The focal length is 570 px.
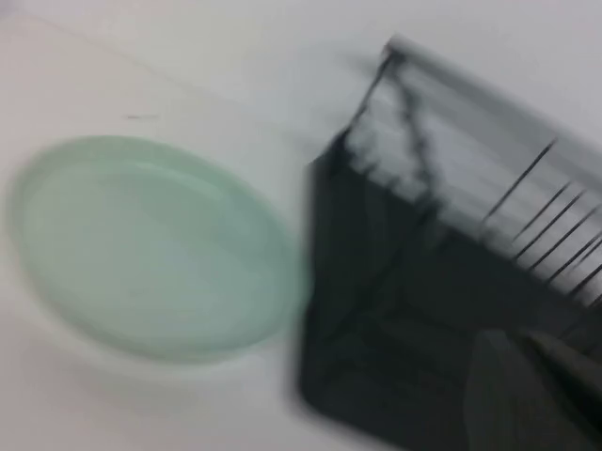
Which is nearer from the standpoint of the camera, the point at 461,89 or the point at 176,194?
the point at 176,194

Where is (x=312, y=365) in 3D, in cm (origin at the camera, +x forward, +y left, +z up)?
(36.0, -0.9, -8.1)

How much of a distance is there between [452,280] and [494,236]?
12.5 cm

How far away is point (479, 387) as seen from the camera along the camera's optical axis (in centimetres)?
10.7

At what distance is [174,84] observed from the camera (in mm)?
556

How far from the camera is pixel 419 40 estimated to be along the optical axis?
527mm

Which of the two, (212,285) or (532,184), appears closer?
(212,285)

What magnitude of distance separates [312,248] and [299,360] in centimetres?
13.1

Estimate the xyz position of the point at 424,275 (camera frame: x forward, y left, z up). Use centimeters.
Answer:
(53.6, -11.9, -3.5)

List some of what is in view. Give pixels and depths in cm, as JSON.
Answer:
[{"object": "plate", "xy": [150, 243], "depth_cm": 37.6}]

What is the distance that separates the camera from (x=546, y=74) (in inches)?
21.40

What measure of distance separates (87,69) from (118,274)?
0.832ft

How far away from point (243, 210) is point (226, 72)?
15.6 cm

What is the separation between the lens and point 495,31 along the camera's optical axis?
521 mm

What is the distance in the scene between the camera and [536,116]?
568mm

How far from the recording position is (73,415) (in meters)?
0.258

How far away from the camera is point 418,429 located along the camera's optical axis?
36.4 cm
